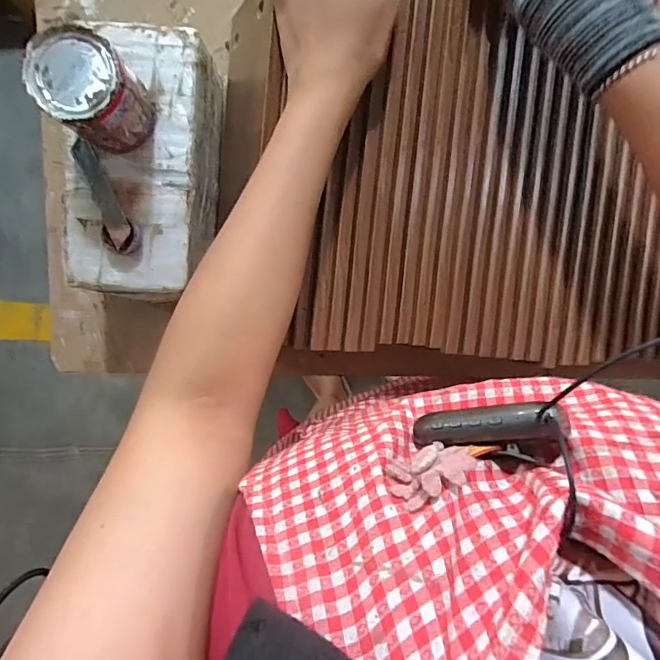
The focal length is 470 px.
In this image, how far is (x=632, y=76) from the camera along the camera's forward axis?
28.3 cm

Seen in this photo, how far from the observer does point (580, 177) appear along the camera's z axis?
38.3cm

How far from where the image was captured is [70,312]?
1.648 feet

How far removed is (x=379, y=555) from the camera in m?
0.168

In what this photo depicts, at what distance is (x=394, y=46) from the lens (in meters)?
0.378

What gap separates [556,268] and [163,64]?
37.1cm

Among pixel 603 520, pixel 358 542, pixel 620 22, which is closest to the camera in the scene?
pixel 603 520

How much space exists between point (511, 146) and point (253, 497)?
337 mm

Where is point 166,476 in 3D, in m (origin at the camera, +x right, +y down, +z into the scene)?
(-0.080, 0.071, 0.227)

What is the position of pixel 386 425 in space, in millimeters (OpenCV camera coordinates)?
(27, 46, 224)

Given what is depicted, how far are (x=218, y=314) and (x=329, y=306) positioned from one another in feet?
0.440

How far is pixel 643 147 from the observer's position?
296 mm

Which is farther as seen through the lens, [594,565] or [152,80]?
[152,80]

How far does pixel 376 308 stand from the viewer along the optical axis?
15.45 inches

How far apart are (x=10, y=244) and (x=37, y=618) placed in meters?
1.669

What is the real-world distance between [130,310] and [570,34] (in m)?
0.473

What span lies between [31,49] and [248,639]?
38.1 centimetres

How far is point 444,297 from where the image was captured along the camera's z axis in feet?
1.281

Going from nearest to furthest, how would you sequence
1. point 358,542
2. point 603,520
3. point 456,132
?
point 603,520 → point 358,542 → point 456,132

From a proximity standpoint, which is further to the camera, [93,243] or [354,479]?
[93,243]

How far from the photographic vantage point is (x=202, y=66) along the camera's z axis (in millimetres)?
403

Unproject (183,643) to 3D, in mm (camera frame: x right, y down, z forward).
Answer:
(-57, 122, 181)

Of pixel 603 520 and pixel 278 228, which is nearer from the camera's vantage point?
pixel 603 520
